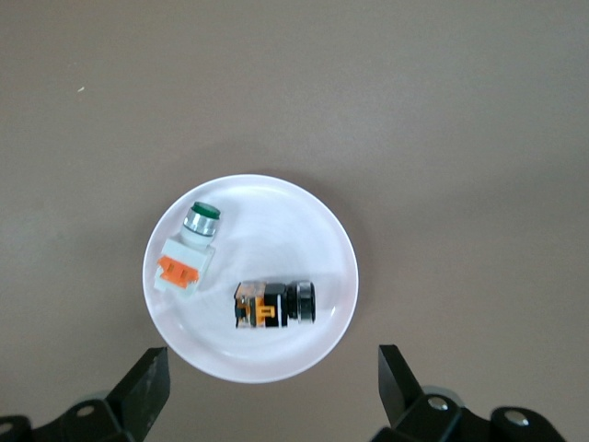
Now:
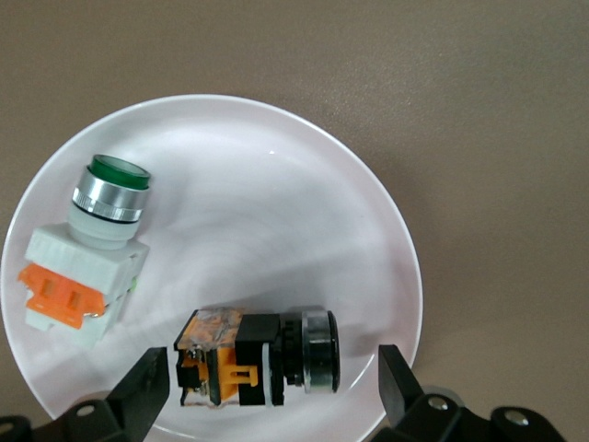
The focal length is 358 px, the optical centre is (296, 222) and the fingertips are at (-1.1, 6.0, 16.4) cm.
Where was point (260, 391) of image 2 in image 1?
[276, 320]
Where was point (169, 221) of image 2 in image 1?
[227, 235]
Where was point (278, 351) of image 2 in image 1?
[285, 299]
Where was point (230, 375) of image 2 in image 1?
[261, 311]
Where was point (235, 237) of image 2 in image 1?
[261, 243]
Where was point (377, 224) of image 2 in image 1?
[336, 237]
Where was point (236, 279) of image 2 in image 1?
[262, 265]
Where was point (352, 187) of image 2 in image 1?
[322, 218]
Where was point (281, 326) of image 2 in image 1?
[286, 288]
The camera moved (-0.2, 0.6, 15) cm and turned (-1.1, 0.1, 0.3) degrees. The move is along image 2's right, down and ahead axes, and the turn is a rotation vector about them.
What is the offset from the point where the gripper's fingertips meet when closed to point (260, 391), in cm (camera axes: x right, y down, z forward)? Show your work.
Match in image 1: (276, 320)
Lens distortion: small
With the camera's turn undone = (276, 320) rotated by (1.1, -0.1, -0.3) degrees = (276, 313)
Shift in y = 313 - 391 = -78 px
Pixels from centre = 313 - 222 = 91 px
Depth = (focal length × move down - pixels from centre × move ahead) / shift = (358 × 0.6 - 91 × 15) / (-78) = (214.8 - 1365) / (-78) = -1150.2 / (-78) = 14.7 cm
Right of the camera = (x - centre x) × depth / focal length = (260 - 296) × 14.7 / 358 = -1.5 cm
Down from the camera = (y - centre y) × depth / focal length = (391 - 222) × 14.7 / 358 = 6.9 cm
From the fingertips = (right, down, depth) - fingertips = (-1.5, 6.9, 14.7) - (-1.1, 6.0, 16.4) = (-0.4, 0.9, -1.7) cm
Between the fingers? yes
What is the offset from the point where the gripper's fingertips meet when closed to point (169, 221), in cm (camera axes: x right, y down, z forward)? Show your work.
Match in image 1: (227, 235)
Lens distortion: small
With the camera's turn undone = (227, 235) rotated by (1.1, -0.1, -0.3) degrees = (226, 228)
Shift in x = 226 - 169 = 57 px
Pixels from centre = 226 - 296 = -70 px
Depth = (focal length × move right - pixels from centre × move ahead) / shift = (358 × (-0.2) - (-70) × 15) / 57 = (-71.6 - (-1050)) / 57 = 978.4 / 57 = 17.2 cm
Right of the camera = (x - centre x) × depth / focal length = (169 - 296) × 17.2 / 358 = -6.1 cm
Down from the camera = (y - centre y) × depth / focal length = (221 - 222) × 17.2 / 358 = 0.0 cm
From the fingertips = (right, down, depth) - fingertips = (-6.1, 0.0, 17.2) - (-1.1, 6.0, 16.4) = (-5.0, -6.0, 0.8) cm
Between the fingers? no
